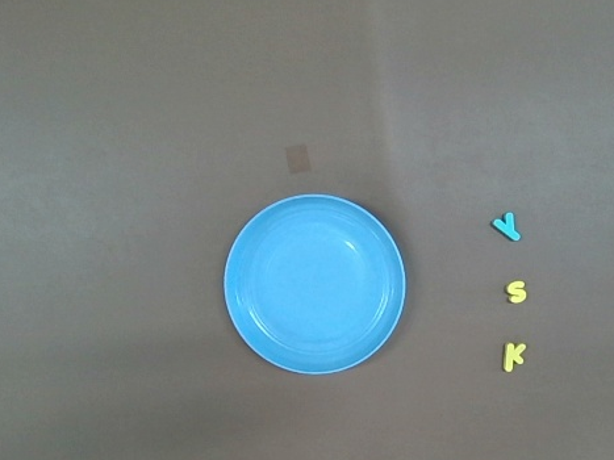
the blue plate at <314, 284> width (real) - 19.9 centimeters
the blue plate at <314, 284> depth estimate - 57.4 centimeters
